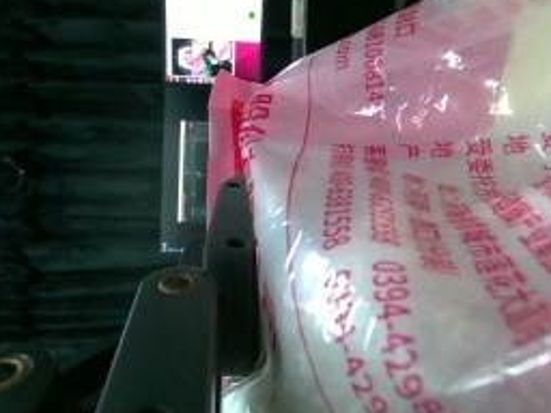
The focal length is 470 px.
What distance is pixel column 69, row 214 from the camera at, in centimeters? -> 232.0
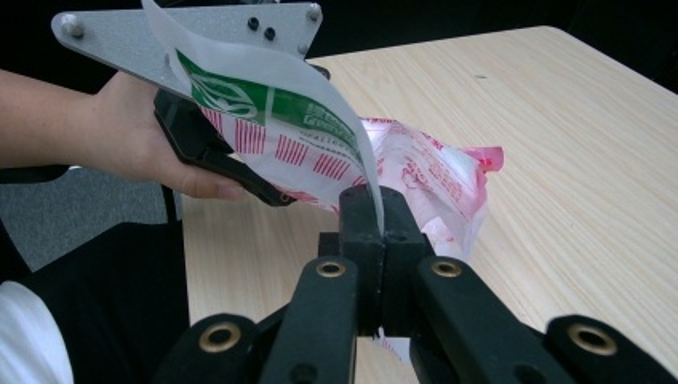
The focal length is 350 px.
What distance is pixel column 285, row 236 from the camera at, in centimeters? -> 28.0
